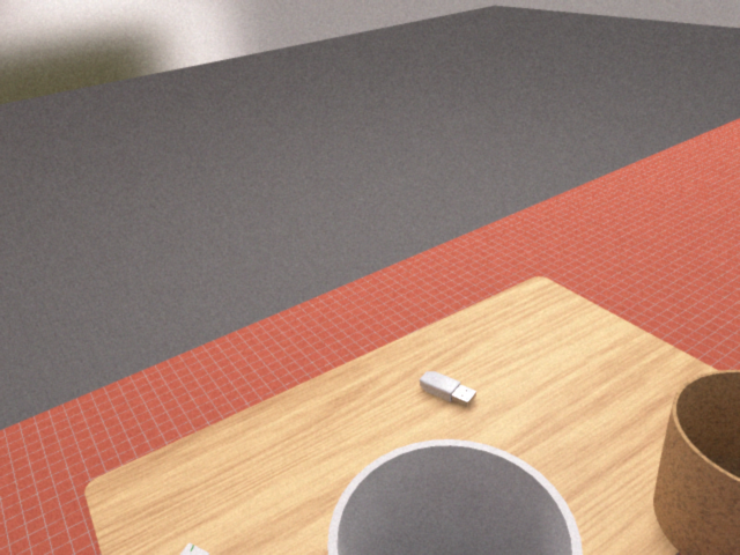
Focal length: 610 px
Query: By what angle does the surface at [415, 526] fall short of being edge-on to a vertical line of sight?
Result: around 0°
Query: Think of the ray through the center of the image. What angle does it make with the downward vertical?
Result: around 59°
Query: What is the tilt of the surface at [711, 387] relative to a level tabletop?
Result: around 90°
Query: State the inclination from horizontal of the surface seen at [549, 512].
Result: around 90°
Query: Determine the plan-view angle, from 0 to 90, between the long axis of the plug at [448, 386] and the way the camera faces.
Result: around 50°
